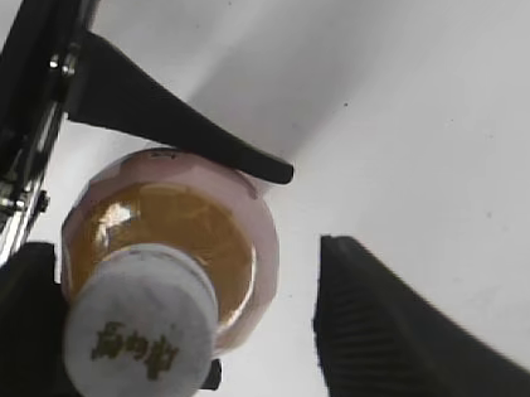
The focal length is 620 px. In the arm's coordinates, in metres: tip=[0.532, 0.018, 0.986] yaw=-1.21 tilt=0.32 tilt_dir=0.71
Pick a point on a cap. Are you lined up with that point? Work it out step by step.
Cap: at (141, 332)
Where the gripper would land: (191, 278)
Offset right in the picture ~ -0.010 m
Offset up in the picture ~ -0.009 m
Picture right, in the arm's axes = (cos(yaw), sin(yaw)) = (cos(-1.21), sin(-1.21)) = (0.353, -0.936)
Picture up, in the arm's axes = (-sin(yaw), cos(yaw)) = (0.936, 0.353)
Move = offset right * picture right + offset up * picture up = -0.010 * (0.353, -0.936) + (-0.009) * (0.936, 0.353) = (-0.012, 0.006) m
New position = tip + move = (0.532, 0.018) + (-0.012, 0.006) = (0.520, 0.024) m
Distance to move = sqrt((-0.012)**2 + 0.006**2) = 0.013 m
Lined up (within 0.02 m)? 0.013 < 0.02, so yes
